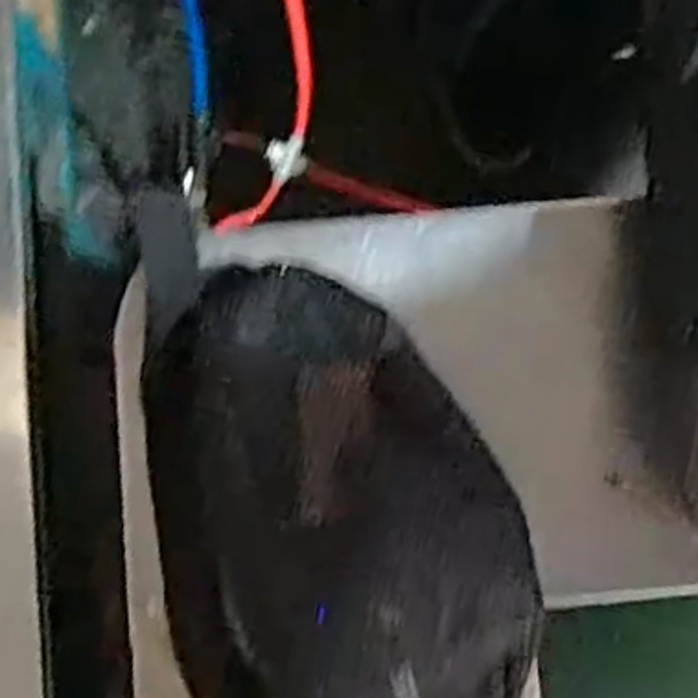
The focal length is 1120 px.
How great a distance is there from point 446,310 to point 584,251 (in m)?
0.08

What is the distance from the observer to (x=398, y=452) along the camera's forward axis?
560mm

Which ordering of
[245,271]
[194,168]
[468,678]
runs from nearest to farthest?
[468,678] → [245,271] → [194,168]

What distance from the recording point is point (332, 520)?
55.3 centimetres

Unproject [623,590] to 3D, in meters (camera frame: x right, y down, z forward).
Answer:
(0.146, 0.128, 0.606)

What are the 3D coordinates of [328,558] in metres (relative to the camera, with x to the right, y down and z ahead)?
(-0.010, 0.102, 0.554)

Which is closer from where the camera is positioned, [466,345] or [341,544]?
[341,544]

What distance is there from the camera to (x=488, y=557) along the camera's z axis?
55.2 centimetres

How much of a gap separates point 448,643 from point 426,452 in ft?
0.30

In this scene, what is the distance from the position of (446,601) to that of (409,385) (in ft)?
0.35

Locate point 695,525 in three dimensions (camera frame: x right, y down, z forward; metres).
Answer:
(0.186, 0.094, 0.609)

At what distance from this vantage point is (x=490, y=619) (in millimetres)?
549

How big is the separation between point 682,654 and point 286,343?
0.884ft

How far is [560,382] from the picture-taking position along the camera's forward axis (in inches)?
24.59

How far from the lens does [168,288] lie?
2.002ft

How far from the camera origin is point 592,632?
1.995 ft

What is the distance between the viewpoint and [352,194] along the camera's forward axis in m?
1.03

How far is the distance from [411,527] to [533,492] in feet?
0.32

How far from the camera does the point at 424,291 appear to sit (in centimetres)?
62.7

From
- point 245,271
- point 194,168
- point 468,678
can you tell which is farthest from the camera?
point 194,168

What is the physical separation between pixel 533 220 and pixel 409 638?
0.23 metres

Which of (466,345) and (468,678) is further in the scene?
(466,345)

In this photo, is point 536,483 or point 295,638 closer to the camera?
point 295,638
